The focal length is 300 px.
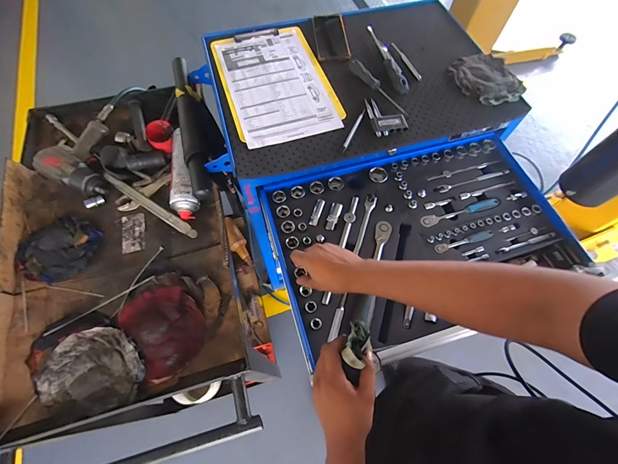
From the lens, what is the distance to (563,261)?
1.960 feet

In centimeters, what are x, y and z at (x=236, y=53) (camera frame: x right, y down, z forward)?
(-17.8, -43.7, 74.4)

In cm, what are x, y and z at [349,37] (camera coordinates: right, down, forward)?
(10.4, -50.3, 78.5)

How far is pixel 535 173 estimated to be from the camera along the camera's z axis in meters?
1.60

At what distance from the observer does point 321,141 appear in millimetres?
638

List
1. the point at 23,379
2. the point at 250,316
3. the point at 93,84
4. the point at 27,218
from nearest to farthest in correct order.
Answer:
the point at 23,379, the point at 27,218, the point at 250,316, the point at 93,84

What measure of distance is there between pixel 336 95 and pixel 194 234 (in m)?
0.45

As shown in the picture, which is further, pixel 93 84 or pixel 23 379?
pixel 93 84

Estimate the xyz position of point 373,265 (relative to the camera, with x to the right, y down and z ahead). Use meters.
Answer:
(0.099, 0.052, 0.466)

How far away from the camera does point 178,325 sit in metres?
0.60

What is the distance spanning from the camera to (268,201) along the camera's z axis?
0.65 metres

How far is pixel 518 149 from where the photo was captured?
1920mm

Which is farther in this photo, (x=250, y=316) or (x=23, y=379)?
(x=250, y=316)

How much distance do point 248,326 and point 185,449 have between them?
0.80 m

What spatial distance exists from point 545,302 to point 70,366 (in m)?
0.73

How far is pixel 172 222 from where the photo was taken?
687 millimetres

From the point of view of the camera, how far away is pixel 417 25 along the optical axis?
81.1 centimetres

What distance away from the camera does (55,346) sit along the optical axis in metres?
0.55

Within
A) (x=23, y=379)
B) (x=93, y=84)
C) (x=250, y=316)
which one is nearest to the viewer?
(x=23, y=379)

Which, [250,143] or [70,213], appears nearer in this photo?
[250,143]

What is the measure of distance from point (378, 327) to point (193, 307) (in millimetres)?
371

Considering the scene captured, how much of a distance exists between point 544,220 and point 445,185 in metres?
0.21

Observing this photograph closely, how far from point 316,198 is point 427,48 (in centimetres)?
48.9
